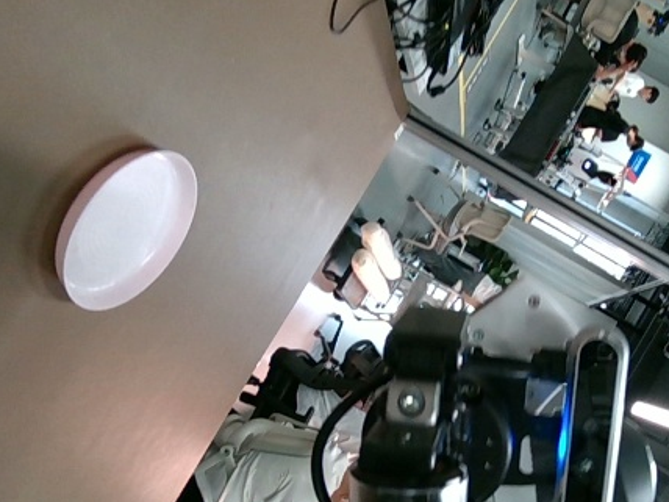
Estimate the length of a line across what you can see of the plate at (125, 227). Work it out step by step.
Actual span ≈ 18.0 cm
Edge pixels: (74, 302), (174, 153)
Span in the image = √((174 - 74)² + (302 - 153)²) = 179 px
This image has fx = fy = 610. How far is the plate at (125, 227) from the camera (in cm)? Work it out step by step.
Distance = focal length · actual span / span in the image = 610 · 18.0 / 179 = 61.3 cm
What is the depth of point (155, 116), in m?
0.584
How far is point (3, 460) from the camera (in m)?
0.666
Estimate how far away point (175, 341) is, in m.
0.903
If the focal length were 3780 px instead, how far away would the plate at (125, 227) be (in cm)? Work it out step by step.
Distance = focal length · actual span / span in the image = 3780 · 18.0 / 179 = 380.1 cm
